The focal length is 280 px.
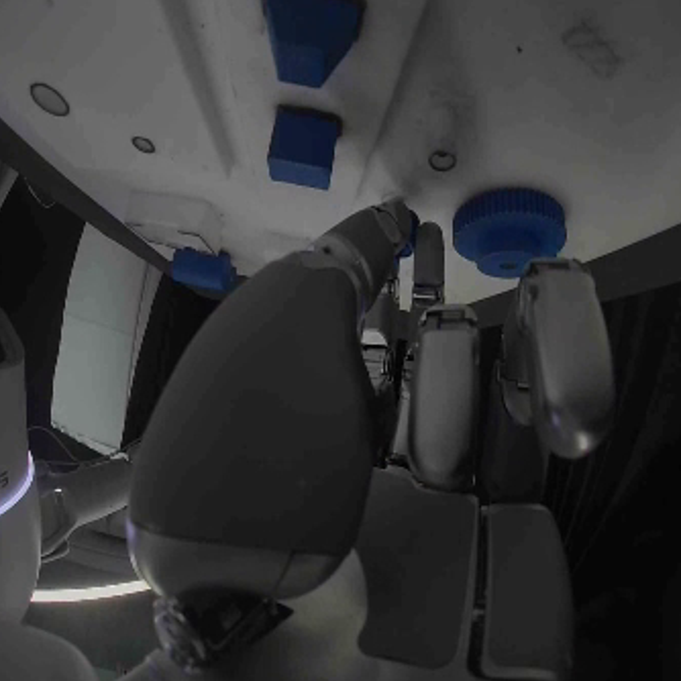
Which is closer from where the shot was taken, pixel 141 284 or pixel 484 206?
pixel 484 206

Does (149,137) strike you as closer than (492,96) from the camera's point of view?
No

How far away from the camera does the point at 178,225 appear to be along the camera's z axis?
155mm

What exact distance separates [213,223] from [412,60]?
0.160m

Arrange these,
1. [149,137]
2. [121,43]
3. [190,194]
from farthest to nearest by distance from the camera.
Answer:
1. [190,194]
2. [149,137]
3. [121,43]

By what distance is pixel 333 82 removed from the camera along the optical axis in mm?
60

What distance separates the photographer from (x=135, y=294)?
4.597ft

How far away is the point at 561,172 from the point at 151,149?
0.161 m

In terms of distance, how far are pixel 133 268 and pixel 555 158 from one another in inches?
73.72

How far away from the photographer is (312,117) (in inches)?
2.83

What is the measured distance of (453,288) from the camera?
204 mm

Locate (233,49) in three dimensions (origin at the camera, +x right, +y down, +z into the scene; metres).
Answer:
(-0.027, -0.059, 0.051)

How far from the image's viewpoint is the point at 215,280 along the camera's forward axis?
0.246 meters

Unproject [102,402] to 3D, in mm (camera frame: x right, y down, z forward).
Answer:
(-1364, 328, 1245)

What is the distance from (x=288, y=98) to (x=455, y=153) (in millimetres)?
53

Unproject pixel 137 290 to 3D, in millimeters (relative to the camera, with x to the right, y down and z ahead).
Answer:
(-1242, -217, 1413)

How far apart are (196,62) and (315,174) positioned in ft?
0.157

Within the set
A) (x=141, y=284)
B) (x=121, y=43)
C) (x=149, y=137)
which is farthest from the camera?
(x=141, y=284)

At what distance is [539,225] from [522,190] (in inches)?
0.45

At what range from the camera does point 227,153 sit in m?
0.103

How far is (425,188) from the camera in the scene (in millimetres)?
97

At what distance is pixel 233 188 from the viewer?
134mm

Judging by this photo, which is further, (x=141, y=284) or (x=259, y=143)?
(x=141, y=284)
